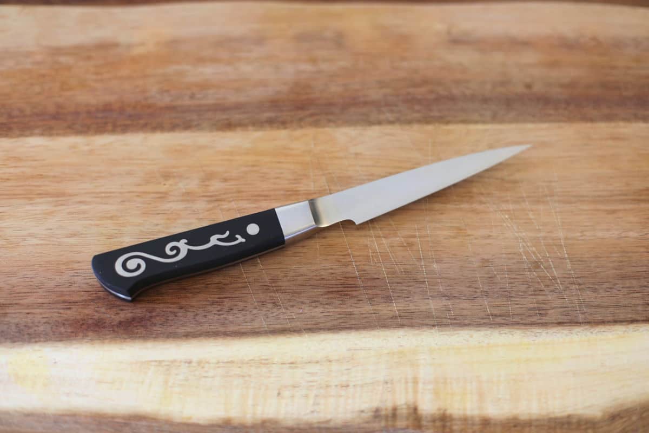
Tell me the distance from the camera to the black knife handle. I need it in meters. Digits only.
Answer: 0.343
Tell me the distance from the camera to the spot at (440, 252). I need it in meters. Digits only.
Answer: 0.372
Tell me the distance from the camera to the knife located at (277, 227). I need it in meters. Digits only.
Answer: 0.356
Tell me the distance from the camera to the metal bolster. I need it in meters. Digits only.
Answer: 0.361
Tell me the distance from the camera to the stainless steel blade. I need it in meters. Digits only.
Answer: 0.381
